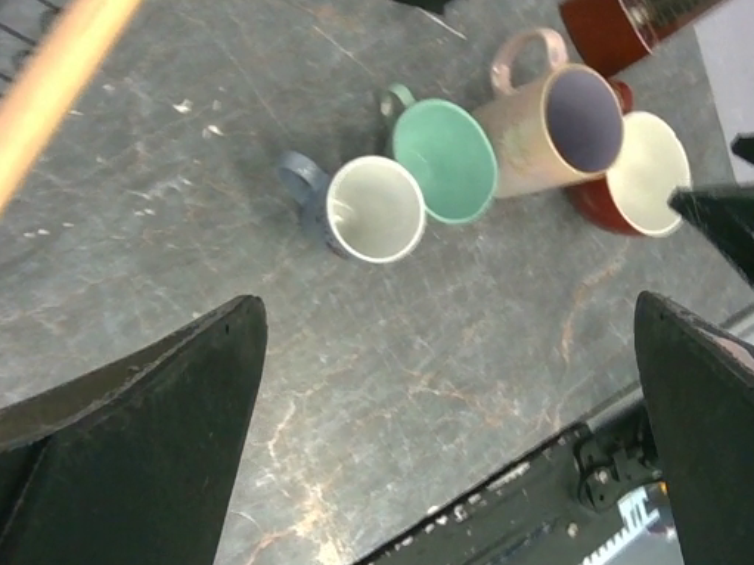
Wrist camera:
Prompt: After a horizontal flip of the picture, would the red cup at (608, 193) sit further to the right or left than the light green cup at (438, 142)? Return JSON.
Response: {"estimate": "left"}

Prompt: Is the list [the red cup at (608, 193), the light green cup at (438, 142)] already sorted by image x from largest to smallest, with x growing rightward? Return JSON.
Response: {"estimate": "yes"}

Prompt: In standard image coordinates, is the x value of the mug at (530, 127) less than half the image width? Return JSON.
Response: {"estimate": "no"}

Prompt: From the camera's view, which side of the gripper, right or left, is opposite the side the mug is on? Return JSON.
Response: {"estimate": "left"}

